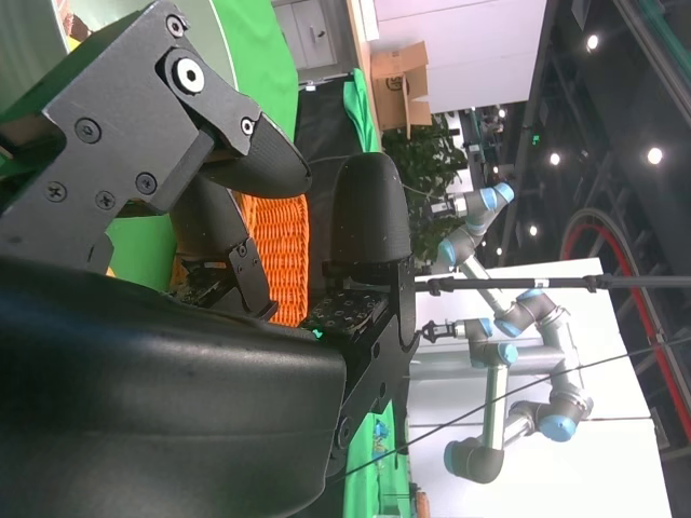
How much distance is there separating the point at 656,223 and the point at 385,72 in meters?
3.311

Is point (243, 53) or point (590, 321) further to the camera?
point (590, 321)

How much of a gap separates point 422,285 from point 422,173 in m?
4.344

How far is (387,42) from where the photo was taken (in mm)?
2667

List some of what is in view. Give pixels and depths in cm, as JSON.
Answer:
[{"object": "cardboard box", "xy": [402, 78], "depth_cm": 251.4}]

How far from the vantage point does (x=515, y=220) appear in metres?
6.164

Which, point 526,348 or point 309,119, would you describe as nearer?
point 309,119

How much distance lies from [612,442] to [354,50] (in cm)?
234.1

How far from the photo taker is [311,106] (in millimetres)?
1383

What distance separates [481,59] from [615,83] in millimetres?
2641

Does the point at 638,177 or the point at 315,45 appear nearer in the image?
the point at 315,45

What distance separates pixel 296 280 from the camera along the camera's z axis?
0.541 meters

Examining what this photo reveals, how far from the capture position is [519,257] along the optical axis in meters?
6.140

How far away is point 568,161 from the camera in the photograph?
19.757 feet

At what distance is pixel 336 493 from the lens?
2.687 feet

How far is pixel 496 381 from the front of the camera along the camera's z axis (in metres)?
1.454

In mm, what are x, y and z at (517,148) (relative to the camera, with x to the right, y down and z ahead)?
(2464, -1614, 6171)

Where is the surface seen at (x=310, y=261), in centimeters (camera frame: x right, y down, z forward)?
(-10.3, 1.0, 108.3)
